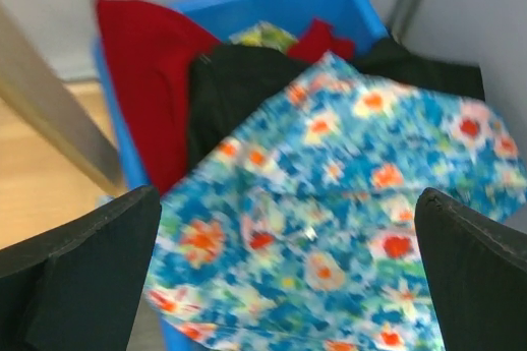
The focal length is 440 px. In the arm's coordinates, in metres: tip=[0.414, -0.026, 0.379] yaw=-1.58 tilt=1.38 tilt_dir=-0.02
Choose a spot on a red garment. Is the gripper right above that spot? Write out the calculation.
Red garment: at (153, 39)
Where the gripper would land: (271, 311)
Error right in the picture ≈ -0.123 m
Error up in the picture ≈ 0.245 m
Picture right, in the arm's axes = (cos(yaw), sin(yaw)) = (cos(-1.58), sin(-1.58)) = (-0.009, -1.000)
Picture up, in the arm's axes = (-sin(yaw), cos(yaw)) = (1.000, -0.009)
Move = error right * picture right + error up * picture up = -0.123 * (-0.009, -1.000) + 0.245 * (1.000, -0.009) = (0.246, 0.121) m
Target = tip + move = (0.414, -0.026) + (0.246, 0.121) = (0.660, 0.095) m
Distance to move = sqrt(0.246^2 + 0.121^2) = 0.274 m
Lined up (within 0.02 m)? 0.274 >= 0.02, so no
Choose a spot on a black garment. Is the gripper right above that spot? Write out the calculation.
Black garment: at (239, 74)
Where the gripper would land: (271, 311)
Error right in the picture ≈ -0.035 m
Error up in the picture ≈ 0.200 m
Picture right, in the arm's axes = (cos(yaw), sin(yaw)) = (cos(-1.58), sin(-1.58)) = (-0.009, -1.000)
Picture up, in the arm's axes = (-sin(yaw), cos(yaw)) = (1.000, -0.009)
Move = error right * picture right + error up * picture up = -0.035 * (-0.009, -1.000) + 0.200 * (1.000, -0.009) = (0.200, 0.033) m
Target = tip + move = (0.414, -0.026) + (0.200, 0.033) = (0.614, 0.007) m
Distance to move = sqrt(0.200^2 + 0.033^2) = 0.203 m
Lined up (within 0.02 m)? 0.203 >= 0.02, so no
